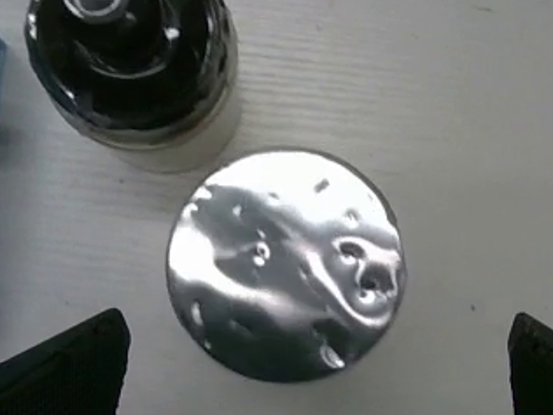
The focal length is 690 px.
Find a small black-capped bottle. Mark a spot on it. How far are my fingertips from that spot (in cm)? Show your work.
Where the fingertips would meet: at (316, 328), depth ≈ 14.9 cm
Small black-capped bottle: at (128, 21), depth ≈ 16.8 cm
Forward = object depth - fingertip depth = 16.8 - 14.9 = 1.9 cm
Right of the fingertips ≈ -4.7 cm
Down from the fingertips ≈ -7.3 cm
Distance = sqrt(forward^2 + right^2 + down^2) = sqrt(1.9^2 + (-4.7)^2 + (-7.3)^2) = 8.9 cm
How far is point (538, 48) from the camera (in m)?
0.324
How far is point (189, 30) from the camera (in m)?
0.194
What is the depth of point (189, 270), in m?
0.158
